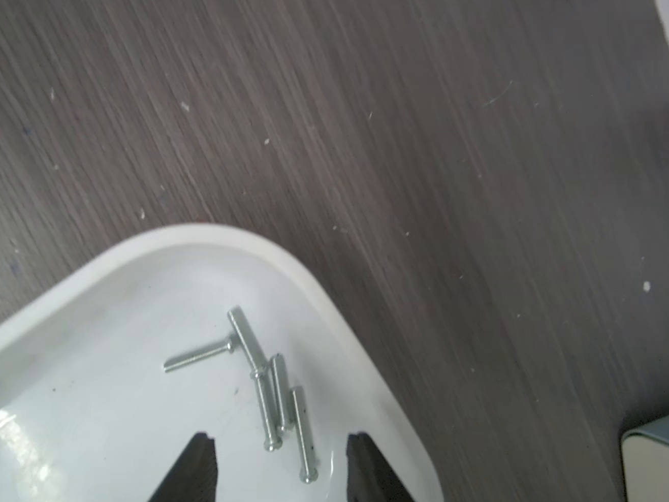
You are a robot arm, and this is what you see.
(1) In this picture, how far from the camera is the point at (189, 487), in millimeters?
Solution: 69 millimeters
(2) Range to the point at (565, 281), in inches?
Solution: 10.3 inches
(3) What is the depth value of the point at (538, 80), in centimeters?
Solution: 25.8 centimeters
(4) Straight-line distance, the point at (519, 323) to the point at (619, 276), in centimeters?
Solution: 10.1 centimeters
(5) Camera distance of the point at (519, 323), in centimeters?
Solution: 24.1 centimeters
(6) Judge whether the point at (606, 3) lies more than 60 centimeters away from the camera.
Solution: No
